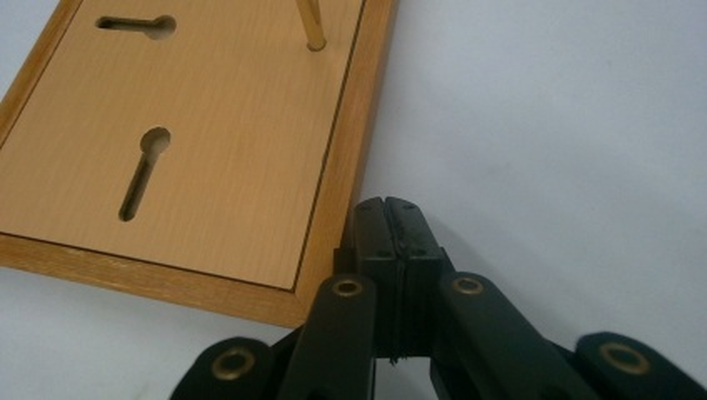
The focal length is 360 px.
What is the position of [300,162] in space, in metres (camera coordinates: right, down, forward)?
(-0.015, -0.011, 0.107)

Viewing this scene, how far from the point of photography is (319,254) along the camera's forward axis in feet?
0.269

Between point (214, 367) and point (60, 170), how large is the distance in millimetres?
95

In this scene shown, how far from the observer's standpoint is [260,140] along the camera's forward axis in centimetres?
10.9

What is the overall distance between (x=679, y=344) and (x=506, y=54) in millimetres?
107

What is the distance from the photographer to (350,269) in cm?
7.8

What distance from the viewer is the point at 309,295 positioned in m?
0.079

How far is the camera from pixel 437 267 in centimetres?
7.3

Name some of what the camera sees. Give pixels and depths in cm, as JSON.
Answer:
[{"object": "wooden board", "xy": [167, 150], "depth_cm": 11.0}]

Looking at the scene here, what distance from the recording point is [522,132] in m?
0.125

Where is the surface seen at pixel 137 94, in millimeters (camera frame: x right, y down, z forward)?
(-70, -35, 118)

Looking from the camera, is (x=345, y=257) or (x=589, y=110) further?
(x=589, y=110)

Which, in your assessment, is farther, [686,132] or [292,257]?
[686,132]

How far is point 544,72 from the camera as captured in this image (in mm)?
132

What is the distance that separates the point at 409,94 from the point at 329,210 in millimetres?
67

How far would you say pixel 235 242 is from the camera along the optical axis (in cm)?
10.0

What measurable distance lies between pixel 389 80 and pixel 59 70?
11.6cm
